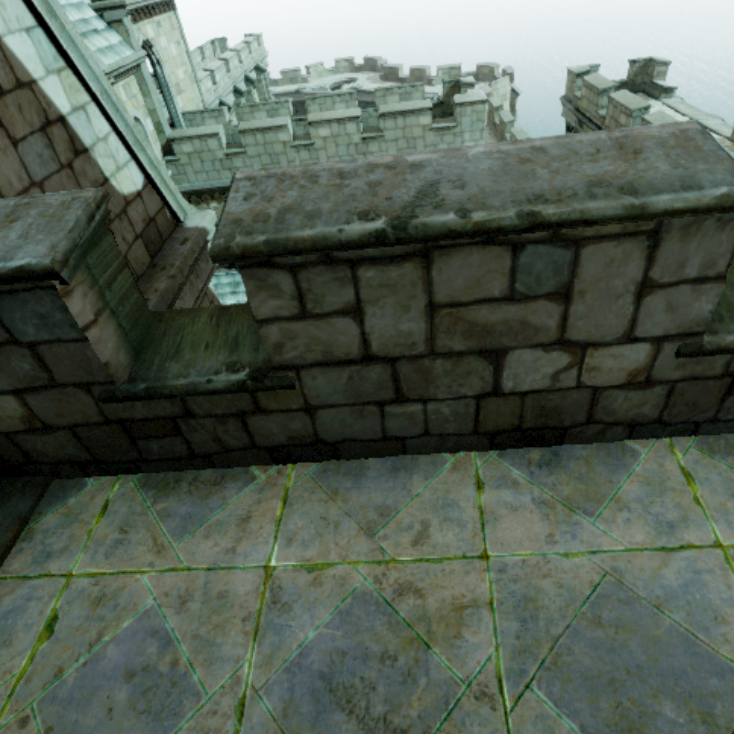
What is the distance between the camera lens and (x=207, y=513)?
10.1 feet

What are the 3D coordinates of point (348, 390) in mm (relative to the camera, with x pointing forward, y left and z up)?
(2812, 106, -127)

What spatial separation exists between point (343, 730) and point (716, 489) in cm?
234

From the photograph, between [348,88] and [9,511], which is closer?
[9,511]

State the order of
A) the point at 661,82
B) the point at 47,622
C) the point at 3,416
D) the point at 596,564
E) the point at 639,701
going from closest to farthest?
the point at 639,701 → the point at 596,564 → the point at 47,622 → the point at 3,416 → the point at 661,82

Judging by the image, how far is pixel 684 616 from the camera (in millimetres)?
2325

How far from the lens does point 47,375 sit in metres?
2.78

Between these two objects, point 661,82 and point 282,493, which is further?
point 661,82

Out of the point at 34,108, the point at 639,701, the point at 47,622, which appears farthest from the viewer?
the point at 34,108

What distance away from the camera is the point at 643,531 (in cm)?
264

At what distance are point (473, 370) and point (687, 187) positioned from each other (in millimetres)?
1302

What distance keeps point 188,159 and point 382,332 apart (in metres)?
20.3

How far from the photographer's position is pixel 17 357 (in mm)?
2678

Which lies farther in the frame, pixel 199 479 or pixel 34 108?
pixel 34 108

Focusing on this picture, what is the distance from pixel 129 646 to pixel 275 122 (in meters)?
19.7

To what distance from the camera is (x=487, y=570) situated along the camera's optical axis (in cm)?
260

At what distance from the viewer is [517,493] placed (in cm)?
291

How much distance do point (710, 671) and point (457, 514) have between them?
4.22 ft

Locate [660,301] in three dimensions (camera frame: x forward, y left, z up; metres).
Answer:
(2.35, -1.45, 0.33)

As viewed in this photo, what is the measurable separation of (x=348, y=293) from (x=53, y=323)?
60.5 inches

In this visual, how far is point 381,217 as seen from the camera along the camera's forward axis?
7.09 feet

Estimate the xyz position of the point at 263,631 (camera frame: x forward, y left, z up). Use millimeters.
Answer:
(2532, 520, -1325)

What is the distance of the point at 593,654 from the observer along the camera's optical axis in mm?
2265
